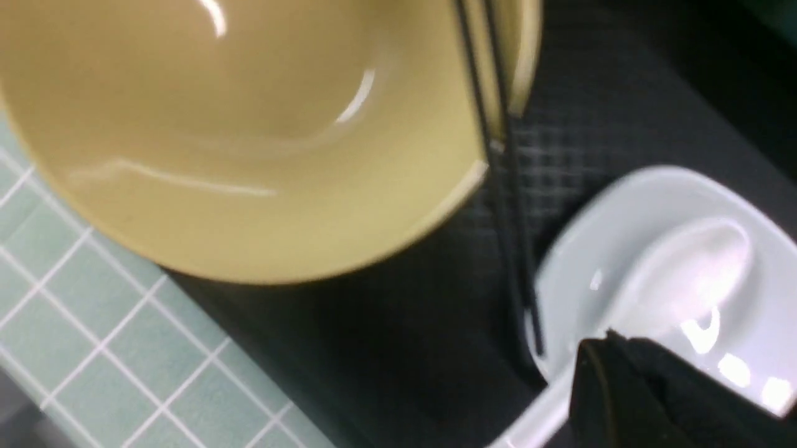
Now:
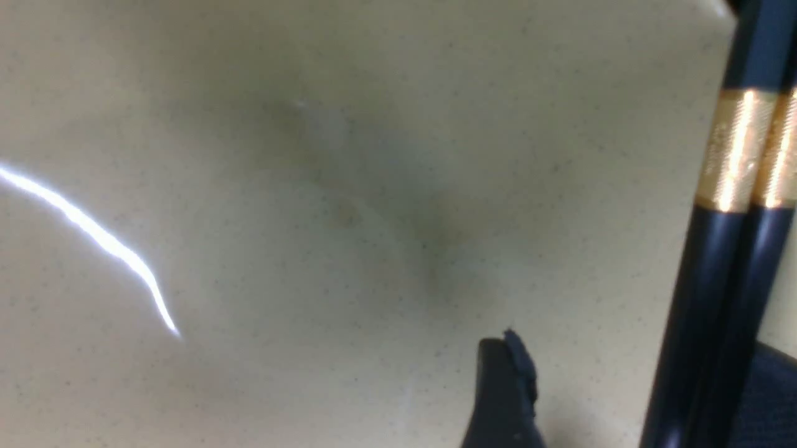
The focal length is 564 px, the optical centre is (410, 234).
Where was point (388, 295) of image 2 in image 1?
[361, 63]
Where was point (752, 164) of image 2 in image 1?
out of view
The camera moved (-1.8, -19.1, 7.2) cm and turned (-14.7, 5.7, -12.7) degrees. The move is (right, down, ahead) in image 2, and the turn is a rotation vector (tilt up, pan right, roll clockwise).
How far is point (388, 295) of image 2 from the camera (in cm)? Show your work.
In image 1: (361, 63)
Lens distortion: small
With the camera's turn undone = (361, 63) rotated by (14.7, -5.7, 12.7) degrees = (356, -129)
Parallax in y = -129 - 295 = -424 px
Pixels from centre = -129 - 234 = -363 px
Depth = (focal length · move down - pixels from centre · move ahead) / parallax = (564 · (-19.1) - (-363) · 7.2) / (-424) = (-10772.4 - (-2613.6)) / (-424) = -8158.8 / (-424) = 19.2 cm
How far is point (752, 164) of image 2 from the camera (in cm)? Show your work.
In image 1: out of view, so can't triangulate
Depth ≈ 9.9 cm
